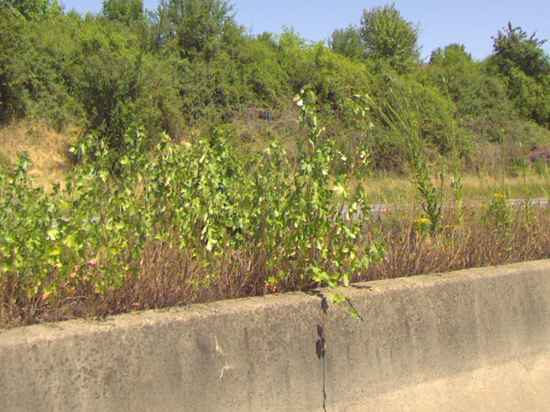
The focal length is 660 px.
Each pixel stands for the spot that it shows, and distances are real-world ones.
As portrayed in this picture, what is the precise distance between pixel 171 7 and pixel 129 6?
5.87 m

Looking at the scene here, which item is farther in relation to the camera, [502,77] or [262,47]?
[502,77]

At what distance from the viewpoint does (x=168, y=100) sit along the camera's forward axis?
29333mm

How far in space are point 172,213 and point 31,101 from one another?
86.4 feet

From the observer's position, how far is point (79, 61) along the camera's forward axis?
79.3ft

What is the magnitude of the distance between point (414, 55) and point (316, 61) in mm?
12062

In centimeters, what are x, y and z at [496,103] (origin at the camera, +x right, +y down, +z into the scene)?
(1412, -643, 4395)

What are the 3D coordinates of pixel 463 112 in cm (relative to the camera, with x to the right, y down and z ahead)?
(1136, -559, 4141)

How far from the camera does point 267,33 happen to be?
37.1m

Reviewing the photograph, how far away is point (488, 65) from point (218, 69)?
947 inches

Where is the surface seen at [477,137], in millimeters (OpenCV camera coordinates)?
(12009, -4059, 40969)

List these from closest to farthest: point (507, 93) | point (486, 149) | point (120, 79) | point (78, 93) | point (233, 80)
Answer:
point (78, 93)
point (120, 79)
point (233, 80)
point (486, 149)
point (507, 93)

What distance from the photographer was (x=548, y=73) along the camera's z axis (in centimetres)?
5014

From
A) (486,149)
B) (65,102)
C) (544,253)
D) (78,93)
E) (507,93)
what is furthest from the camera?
(507,93)

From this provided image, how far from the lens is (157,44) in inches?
1264

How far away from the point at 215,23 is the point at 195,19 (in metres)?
1.15

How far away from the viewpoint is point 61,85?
27.7 metres

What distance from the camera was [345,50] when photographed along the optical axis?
42.8 meters

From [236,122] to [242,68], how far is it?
3.79m

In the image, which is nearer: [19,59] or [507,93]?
[19,59]

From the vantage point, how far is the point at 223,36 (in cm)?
3512

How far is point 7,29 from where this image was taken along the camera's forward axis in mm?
25552
